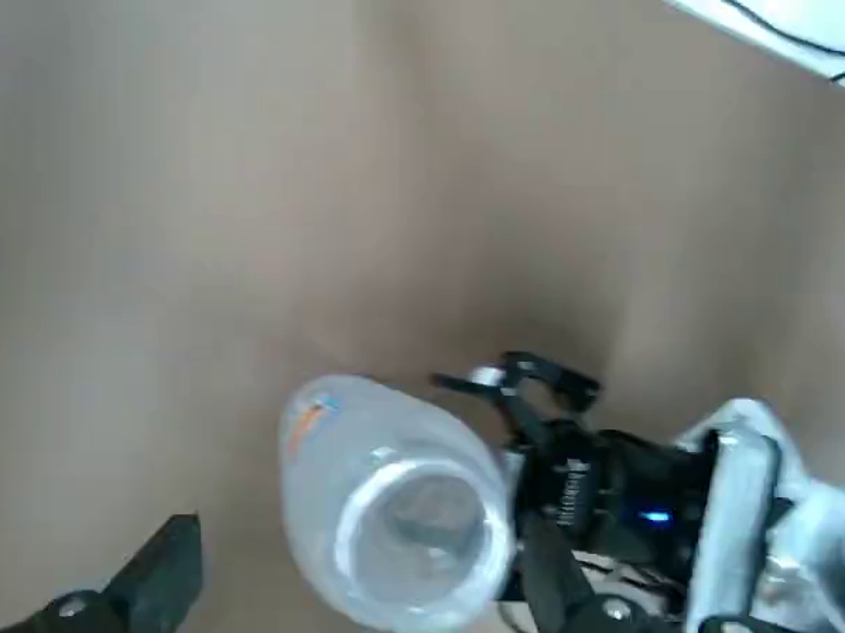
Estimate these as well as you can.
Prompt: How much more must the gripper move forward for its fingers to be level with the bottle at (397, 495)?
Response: About 3.0cm.

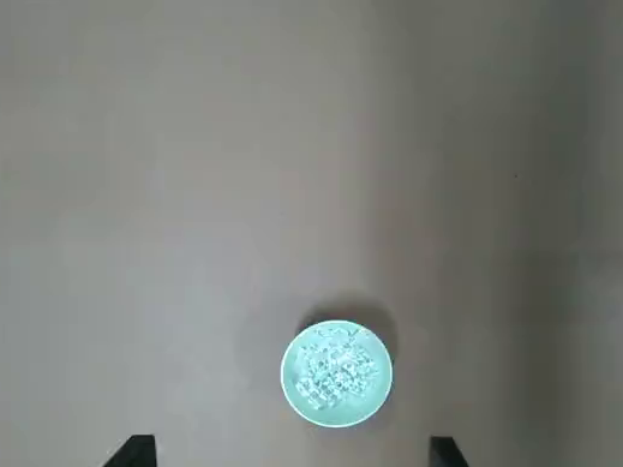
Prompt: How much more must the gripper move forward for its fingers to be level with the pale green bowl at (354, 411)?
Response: About 42.0cm.

